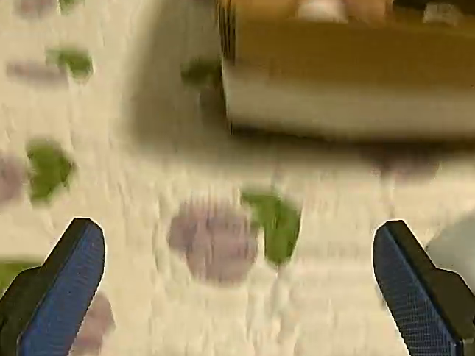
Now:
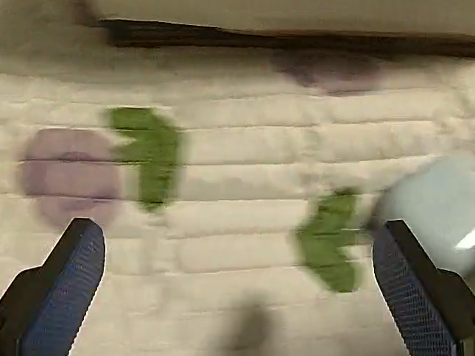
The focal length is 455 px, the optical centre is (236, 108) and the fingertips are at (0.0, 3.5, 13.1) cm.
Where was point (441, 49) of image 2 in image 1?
out of view
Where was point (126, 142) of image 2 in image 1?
[254, 212]
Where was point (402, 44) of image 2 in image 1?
[453, 140]
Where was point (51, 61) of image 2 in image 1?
[187, 147]
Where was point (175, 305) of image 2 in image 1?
[297, 333]
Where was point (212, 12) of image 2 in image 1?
[320, 117]
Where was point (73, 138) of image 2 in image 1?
[212, 209]
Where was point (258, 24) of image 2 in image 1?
[352, 126]
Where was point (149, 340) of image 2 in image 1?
out of view
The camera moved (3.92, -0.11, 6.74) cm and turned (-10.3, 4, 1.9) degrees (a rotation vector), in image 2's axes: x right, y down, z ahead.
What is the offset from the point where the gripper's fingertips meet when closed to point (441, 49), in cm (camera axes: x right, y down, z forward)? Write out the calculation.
Same point in image 1: out of view, so can't triangulate
Estimated depth ≈ 20.6 cm
Right of the camera ≈ 10.1 cm
Down from the camera ≈ -2.9 cm
From the fingertips = (right, down, depth) - fingertips = (10.1, -2.9, 20.6) - (0.0, 3.5, 13.1) = (10.1, -6.4, 7.5) cm
Between the fingers? no
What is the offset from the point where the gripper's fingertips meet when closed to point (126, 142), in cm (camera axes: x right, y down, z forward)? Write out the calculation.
Same point in image 1: (254, 212)
Lens distortion: small
Corrected for the turn = (254, 212) rotated by (10.3, -4, -1.9) degrees = (224, 128)
Shift in x = 224 - 126 = 98 px
Pixels from centre = 224 - 236 = -12 px
Depth = (focal length * move right - pixels from centre * move ahead) / shift = (455 * 3.92 - (-12) * 6.74) / 98 = (1783.6 - (-80.88)) / 98 = 1864.48 / 98 = 19.0 cm
Right of the camera = (x - centre x) * depth / focal length = (126 - 236) * 19.0 / 455 = -4.6 cm
Down from the camera = (y - centre y) * depth / focal length = (142 - 108) * 19.0 / 455 = 1.4 cm
From the fingertips = (right, down, depth) - fingertips = (-4.6, 1.4, 19.0) - (0.0, 3.5, 13.1) = (-4.6, -2.1, 5.9) cm
Between the fingers? no
